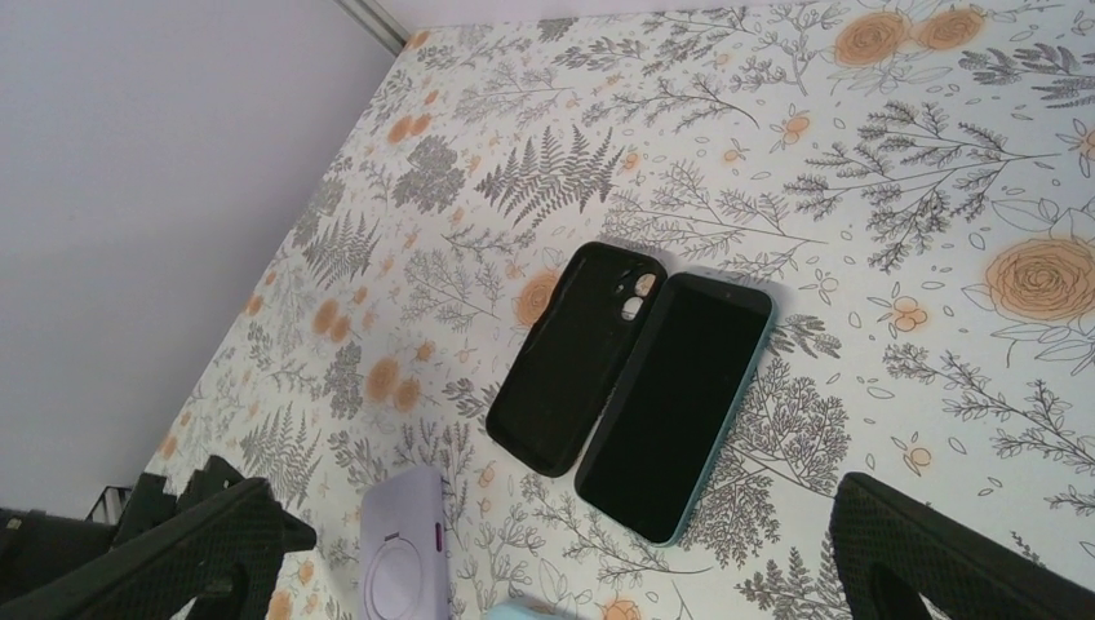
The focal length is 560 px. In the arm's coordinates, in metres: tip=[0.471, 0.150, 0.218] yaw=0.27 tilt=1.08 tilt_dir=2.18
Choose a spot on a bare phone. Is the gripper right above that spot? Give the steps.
Bare phone: at (674, 403)
Where the gripper would land: (816, 595)
Gap right in the picture ≈ -0.050 m
Gap up in the picture ≈ 0.097 m
Picture right, in the arm's axes = (cos(yaw), sin(yaw)) = (cos(0.27), sin(0.27)) = (0.964, 0.267)
Picture up, in the arm's axes = (-sin(yaw), cos(yaw)) = (-0.267, 0.964)
Move = gap right × picture right + gap up × picture up = -0.050 × (0.964, 0.267) + 0.097 × (-0.267, 0.964) = (-0.074, 0.080) m
Goal = tip + move = (0.471, 0.150) + (-0.074, 0.080) = (0.397, 0.230) m
Length of the move = √((-0.074)² + 0.080²) = 0.109 m
Lined up (within 0.02 m)? 0.109 ≥ 0.02, so no
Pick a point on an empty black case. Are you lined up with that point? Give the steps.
Empty black case: at (576, 358)
Where the gripper would land: (816, 595)
Gap right in the picture ≈ -0.114 m
Gap up in the picture ≈ 0.144 m
Picture right, in the arm's axes = (cos(yaw), sin(yaw)) = (cos(0.27), sin(0.27)) = (0.964, 0.267)
Picture up, in the arm's axes = (-sin(yaw), cos(yaw)) = (-0.267, 0.964)
Move = gap right × picture right + gap up × picture up = -0.114 × (0.964, 0.267) + 0.144 × (-0.267, 0.964) = (-0.148, 0.108) m
Goal = tip + move = (0.471, 0.150) + (-0.148, 0.108) = (0.323, 0.258) m
Length of the move = √((-0.148)² + 0.108²) = 0.183 m
Lined up (within 0.02 m)? 0.183 ≥ 0.02, so no
